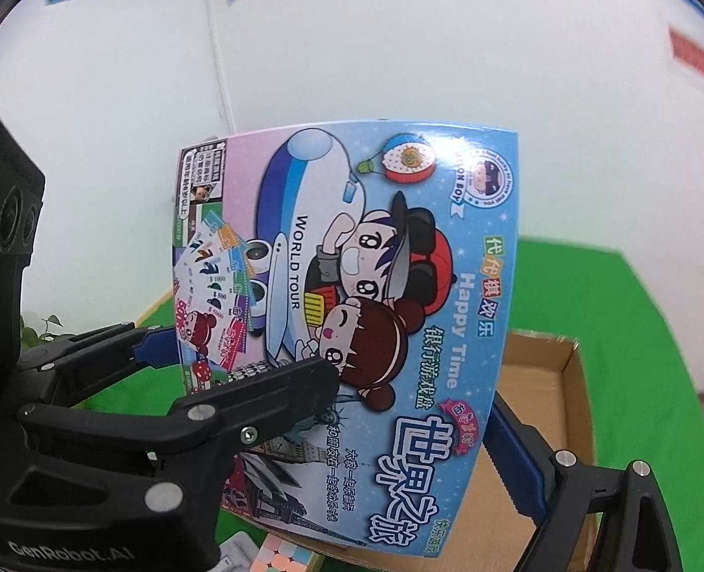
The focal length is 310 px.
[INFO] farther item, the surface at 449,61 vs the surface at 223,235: the surface at 449,61
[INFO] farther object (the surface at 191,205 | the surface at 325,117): the surface at 325,117
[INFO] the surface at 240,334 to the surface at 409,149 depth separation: 0.8 in
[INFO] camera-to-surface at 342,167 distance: 3.6 in
